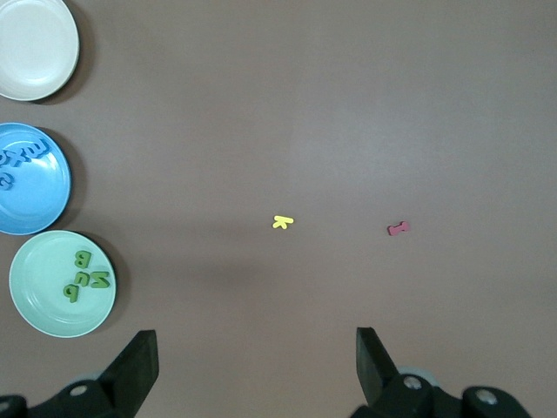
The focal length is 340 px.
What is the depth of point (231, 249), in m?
0.60
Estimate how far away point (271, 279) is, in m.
0.60
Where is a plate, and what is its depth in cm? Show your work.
Location: (53, 260)
Edge pixels: (62, 231), (62, 337)
Size in pixels = 337 - 231 = 106 px
True size: about 19.7 cm
Distance = focal length * true size / size in pixels = 340 * 19.7 / 106 = 63.2 cm
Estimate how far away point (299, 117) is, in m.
0.58
